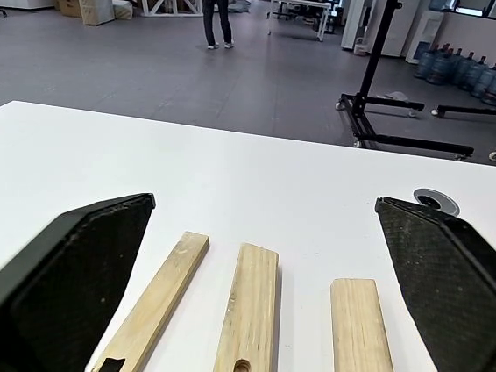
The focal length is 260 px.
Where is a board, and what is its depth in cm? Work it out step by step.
Location: (247, 345)
Edges: (227, 307), (274, 316)
Apparent span = √((274 - 227)² + (316 - 307)²) = 48 px
Real span ≈ 3.5 cm
Distance = focal length · real span / apparent span = 260 · 3.5 / 48 = 19.0 cm
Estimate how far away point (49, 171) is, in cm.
33.1
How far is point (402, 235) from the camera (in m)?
0.079
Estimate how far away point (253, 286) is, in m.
0.211
